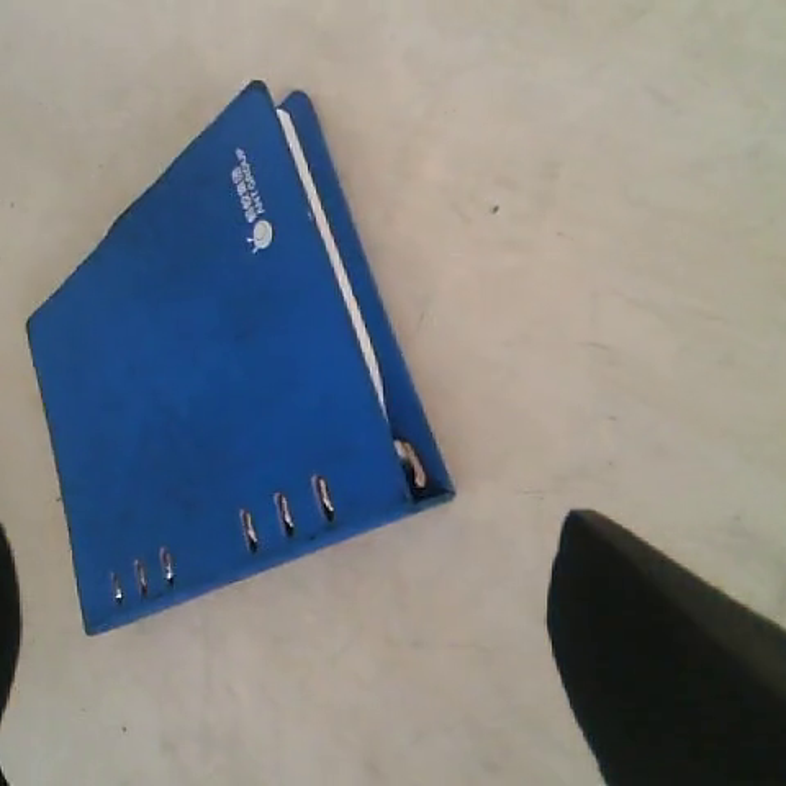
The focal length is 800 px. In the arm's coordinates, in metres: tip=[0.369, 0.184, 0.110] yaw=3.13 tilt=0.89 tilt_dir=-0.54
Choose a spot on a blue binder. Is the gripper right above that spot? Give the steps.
Blue binder: pixel (239, 429)
Spot straight below the gripper: (631, 517)
Gap right in the image ≈ -0.123 m
Gap up in the image ≈ 0.017 m
Image right, in the arm's axes = (cos(yaw), sin(yaw)) = (cos(3.13), sin(3.13)) = (-1.000, 0.012)
Image up, in the arm's axes = (-sin(yaw), cos(yaw)) = (-0.012, -1.000)
Move = gap right × image right + gap up × image up = -0.123 × (-1.000, 0.012) + 0.017 × (-0.012, -1.000) = (0.123, -0.018) m
New position = tip + move = (0.369, 0.184) + (0.123, -0.018) = (0.492, 0.166) m
Distance to move = √(0.123² + (-0.018)²) = 0.124 m
Lined up (within 0.02 m)? 0.124 ≥ 0.02, so no
